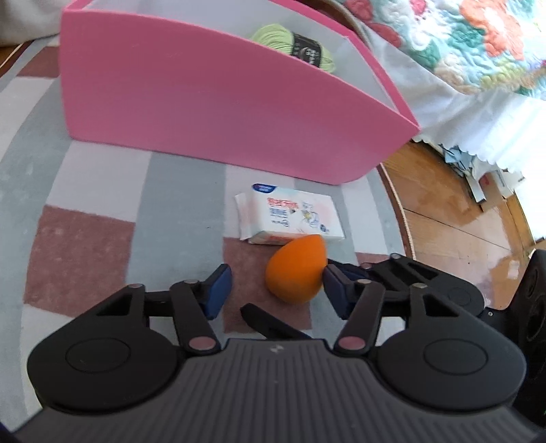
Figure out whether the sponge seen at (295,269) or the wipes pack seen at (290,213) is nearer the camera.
the sponge
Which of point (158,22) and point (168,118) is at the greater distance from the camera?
point (168,118)
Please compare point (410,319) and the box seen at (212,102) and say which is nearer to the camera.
point (410,319)
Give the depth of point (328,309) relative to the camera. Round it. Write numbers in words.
nineteen centimetres
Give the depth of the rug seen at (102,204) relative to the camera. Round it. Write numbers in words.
fourteen centimetres
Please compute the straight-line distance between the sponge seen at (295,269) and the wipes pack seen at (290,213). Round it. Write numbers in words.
six centimetres
